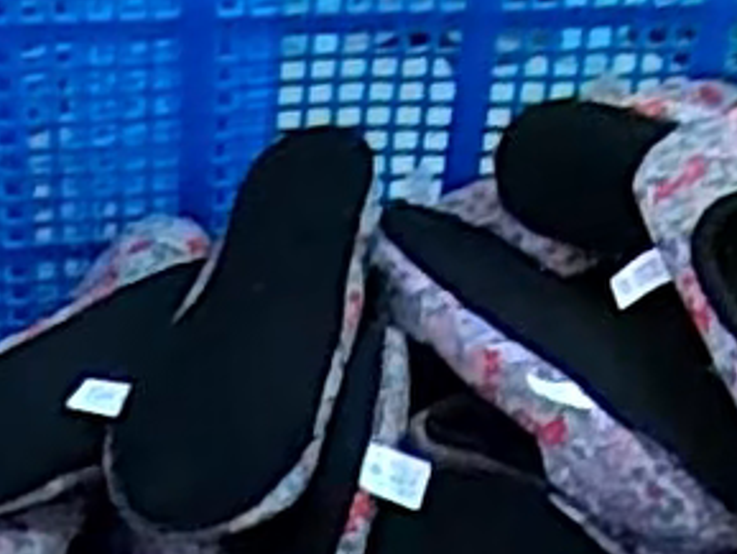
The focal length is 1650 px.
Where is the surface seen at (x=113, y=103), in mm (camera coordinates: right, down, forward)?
(-140, -95, 908)

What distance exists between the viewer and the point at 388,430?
733mm

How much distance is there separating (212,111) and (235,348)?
18.1cm

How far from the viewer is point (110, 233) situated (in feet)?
3.119

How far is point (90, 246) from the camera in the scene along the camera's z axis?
0.953 meters

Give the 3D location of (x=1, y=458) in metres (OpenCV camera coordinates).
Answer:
(-0.168, 0.083, 0.747)

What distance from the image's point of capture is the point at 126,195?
0.940 meters

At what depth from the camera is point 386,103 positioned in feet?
3.066

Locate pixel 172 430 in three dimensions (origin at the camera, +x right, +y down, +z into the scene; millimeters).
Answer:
(-91, 71, 762)

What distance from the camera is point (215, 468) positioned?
2.395 feet

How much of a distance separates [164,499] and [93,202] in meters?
0.268

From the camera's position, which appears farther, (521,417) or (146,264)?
(146,264)

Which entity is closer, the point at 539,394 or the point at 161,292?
the point at 539,394

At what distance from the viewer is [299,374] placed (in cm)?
77.3

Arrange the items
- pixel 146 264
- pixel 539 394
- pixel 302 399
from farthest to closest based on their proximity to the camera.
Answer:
pixel 146 264, pixel 302 399, pixel 539 394

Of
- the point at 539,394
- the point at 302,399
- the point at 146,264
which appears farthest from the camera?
the point at 146,264

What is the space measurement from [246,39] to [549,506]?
334 millimetres

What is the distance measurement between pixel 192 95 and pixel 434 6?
0.142 metres

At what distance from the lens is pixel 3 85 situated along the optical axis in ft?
2.925

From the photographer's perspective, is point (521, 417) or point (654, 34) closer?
point (521, 417)

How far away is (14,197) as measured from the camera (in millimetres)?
935

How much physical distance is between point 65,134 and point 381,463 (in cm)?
30.6

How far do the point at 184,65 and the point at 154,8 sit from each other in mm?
38
